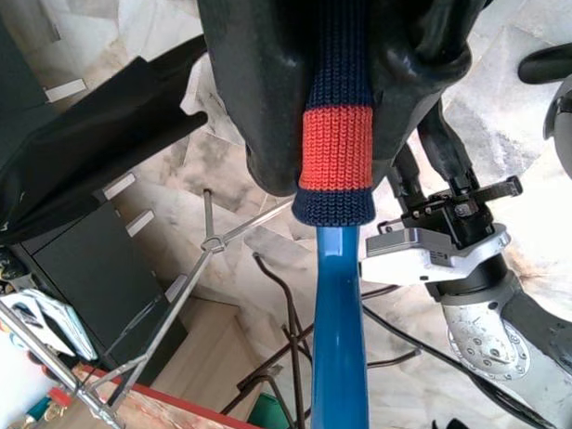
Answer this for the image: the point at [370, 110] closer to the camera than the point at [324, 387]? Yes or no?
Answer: Yes.
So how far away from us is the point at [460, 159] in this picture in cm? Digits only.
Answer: 25.6
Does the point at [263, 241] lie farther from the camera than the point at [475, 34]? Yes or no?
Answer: Yes.
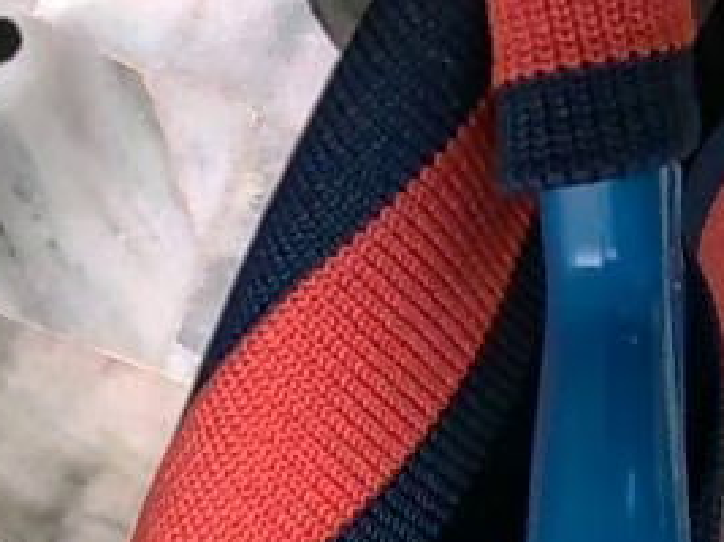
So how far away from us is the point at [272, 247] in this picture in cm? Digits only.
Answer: 7.6
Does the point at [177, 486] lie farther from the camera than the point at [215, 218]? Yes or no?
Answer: No.
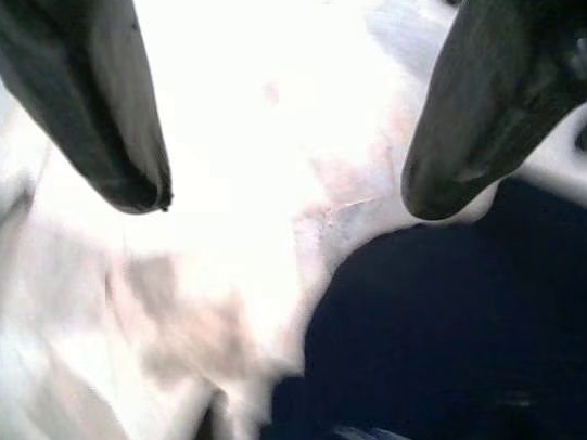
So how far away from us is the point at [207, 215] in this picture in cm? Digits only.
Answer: 80.0
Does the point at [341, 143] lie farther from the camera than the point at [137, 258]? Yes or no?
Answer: No.
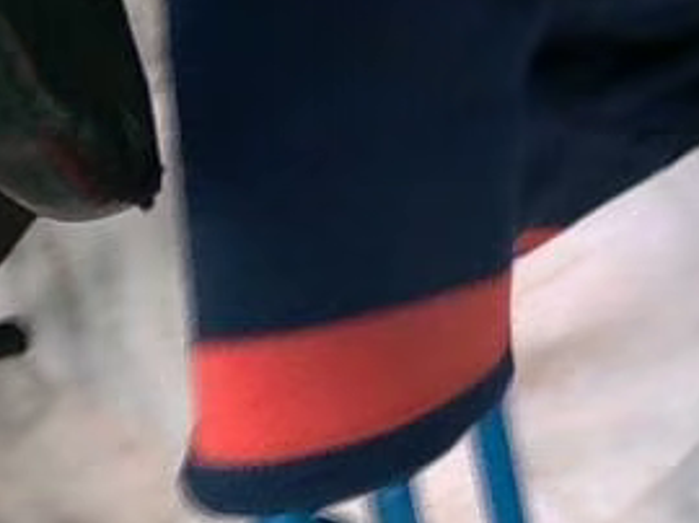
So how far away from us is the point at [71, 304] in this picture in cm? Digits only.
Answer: 105.7
